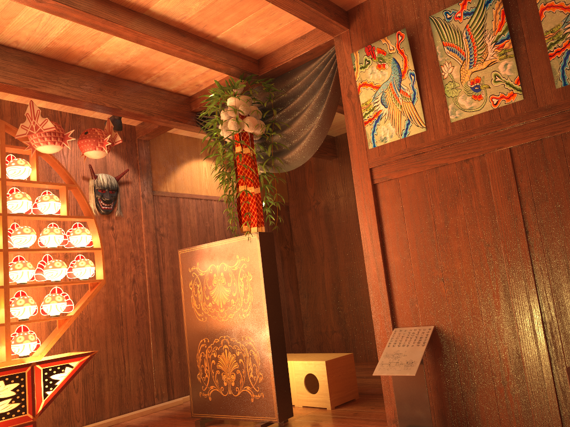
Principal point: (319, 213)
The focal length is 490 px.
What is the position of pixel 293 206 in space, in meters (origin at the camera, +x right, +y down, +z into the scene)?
(-0.32, -0.09, 6.01)

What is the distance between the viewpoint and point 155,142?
4.71 m

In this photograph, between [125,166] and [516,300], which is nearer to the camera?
[516,300]

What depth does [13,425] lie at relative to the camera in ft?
8.93

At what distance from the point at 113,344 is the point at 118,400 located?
1.43 feet

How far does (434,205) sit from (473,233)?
0.88ft

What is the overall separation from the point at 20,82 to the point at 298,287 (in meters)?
3.70

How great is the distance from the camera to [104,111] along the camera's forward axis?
11.6ft

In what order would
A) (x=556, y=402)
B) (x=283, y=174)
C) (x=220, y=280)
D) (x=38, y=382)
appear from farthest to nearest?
(x=283, y=174) > (x=220, y=280) > (x=38, y=382) > (x=556, y=402)

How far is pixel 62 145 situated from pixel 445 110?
7.71 feet

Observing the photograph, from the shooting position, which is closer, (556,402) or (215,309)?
(556,402)

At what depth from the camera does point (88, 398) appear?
12.4 feet

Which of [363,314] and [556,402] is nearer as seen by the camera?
[556,402]

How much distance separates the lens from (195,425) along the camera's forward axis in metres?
3.36

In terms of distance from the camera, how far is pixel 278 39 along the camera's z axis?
3.35m

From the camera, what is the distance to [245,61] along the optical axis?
3.49m

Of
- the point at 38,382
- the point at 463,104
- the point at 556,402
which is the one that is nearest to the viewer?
the point at 556,402

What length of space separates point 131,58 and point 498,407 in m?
3.10

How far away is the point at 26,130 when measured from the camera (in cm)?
301

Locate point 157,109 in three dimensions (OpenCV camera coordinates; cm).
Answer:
(-125, -81, 381)

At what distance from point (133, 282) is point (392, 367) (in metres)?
2.64

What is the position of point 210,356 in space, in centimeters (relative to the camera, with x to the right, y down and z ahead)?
(-75, 99, 340)

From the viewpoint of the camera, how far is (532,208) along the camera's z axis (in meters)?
2.39
